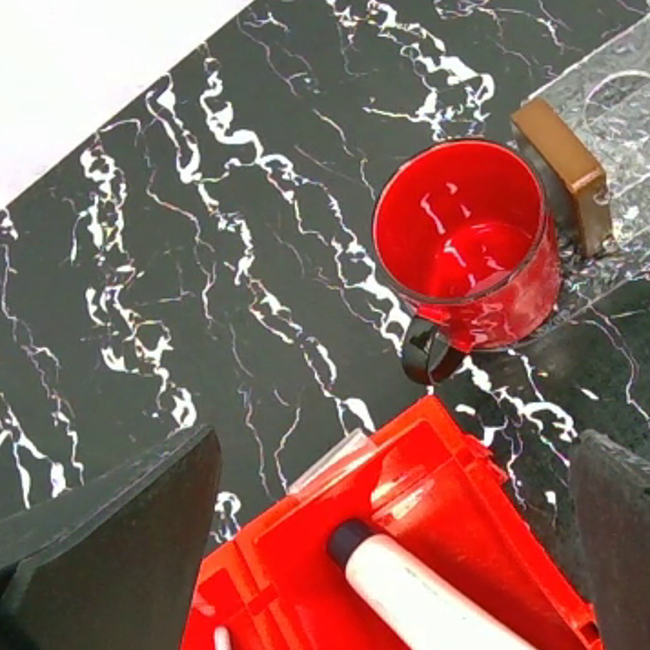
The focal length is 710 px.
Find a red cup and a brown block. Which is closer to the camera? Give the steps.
Red cup: at (463, 228), depth ≈ 41.4 cm
Brown block: at (576, 166), depth ≈ 33.7 cm
Compare the depths: 33.7 < 41.4
Closer: brown block
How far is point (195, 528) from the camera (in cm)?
13.4
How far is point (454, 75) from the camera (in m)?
0.476
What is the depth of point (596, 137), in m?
0.347
